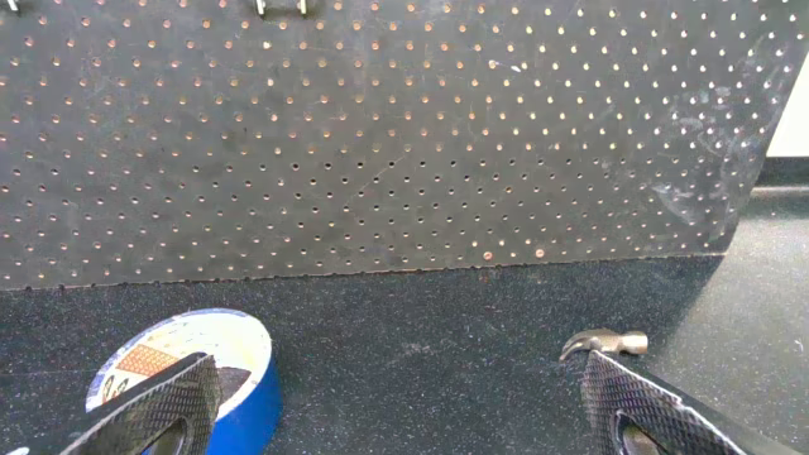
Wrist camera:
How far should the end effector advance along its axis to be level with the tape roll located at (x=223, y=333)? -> That'd be 5.1 inches.
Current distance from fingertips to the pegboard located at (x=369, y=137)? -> Close to 10.0 inches.
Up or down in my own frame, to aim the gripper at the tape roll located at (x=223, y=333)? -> Move down.
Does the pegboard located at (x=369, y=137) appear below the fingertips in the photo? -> No.
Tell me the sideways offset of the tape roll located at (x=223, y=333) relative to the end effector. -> Best guess: 4.7 inches to the left.
